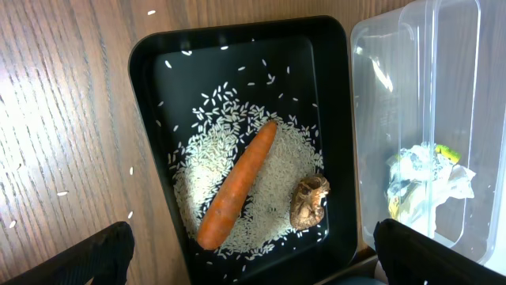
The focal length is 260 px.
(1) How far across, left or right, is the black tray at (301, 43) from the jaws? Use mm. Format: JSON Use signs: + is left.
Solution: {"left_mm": -47}
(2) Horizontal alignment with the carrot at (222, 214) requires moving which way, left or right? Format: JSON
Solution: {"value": "left"}
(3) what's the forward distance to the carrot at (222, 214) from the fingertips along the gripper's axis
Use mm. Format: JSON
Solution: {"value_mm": 111}
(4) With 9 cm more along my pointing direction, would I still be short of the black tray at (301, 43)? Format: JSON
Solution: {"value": true}
